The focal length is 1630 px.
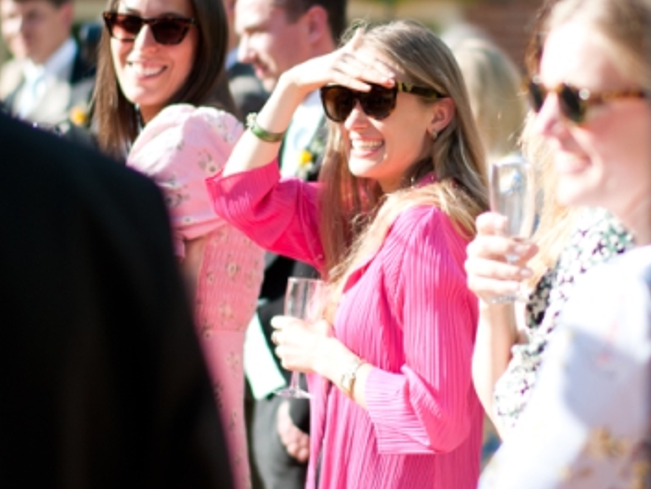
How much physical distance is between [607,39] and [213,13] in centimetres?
181

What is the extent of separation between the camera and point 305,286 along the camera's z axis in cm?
333

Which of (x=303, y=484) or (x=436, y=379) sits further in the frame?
(x=303, y=484)

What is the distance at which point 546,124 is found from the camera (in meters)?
2.15

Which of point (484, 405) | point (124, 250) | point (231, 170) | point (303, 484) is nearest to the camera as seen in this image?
point (124, 250)

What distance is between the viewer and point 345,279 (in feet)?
10.8

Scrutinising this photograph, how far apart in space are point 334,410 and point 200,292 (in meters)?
0.48

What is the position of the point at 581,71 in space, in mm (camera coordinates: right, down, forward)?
(329, -223, 2078)

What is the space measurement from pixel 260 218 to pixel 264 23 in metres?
1.13

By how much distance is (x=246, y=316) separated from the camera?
367cm

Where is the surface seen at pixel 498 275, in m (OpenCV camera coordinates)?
(0.28, 0.05, 2.66)

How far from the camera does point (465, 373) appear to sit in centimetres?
303

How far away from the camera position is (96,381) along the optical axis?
1.44 m

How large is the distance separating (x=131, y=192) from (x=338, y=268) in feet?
6.63

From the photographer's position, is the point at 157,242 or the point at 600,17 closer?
the point at 157,242

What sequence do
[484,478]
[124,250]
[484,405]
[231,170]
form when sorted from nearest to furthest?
[124,250] < [484,478] < [484,405] < [231,170]

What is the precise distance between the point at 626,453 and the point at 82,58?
4307mm

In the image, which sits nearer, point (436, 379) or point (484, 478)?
point (484, 478)

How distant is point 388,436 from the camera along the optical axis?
3.05 m

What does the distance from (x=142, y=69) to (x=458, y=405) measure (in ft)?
3.88

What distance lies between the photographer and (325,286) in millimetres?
3324

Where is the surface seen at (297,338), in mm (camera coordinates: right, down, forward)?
(-54, 188, 3282)

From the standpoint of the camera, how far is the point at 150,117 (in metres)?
3.84
